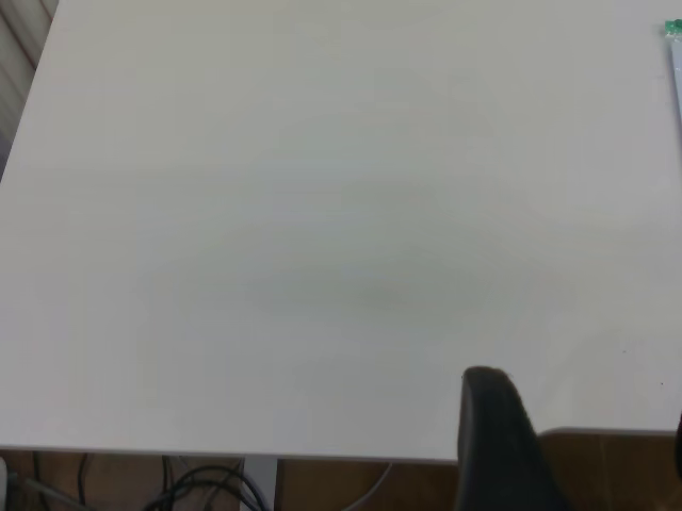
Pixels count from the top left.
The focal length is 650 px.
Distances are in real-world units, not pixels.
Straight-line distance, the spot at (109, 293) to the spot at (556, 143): 15.3 inches.
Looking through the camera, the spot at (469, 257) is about 20.4 inches away.
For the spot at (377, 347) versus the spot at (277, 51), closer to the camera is the spot at (377, 347).
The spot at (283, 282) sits 20.3 inches from the camera.
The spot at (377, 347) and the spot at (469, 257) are 4.1 inches apart.
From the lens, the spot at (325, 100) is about 23.2 inches away.
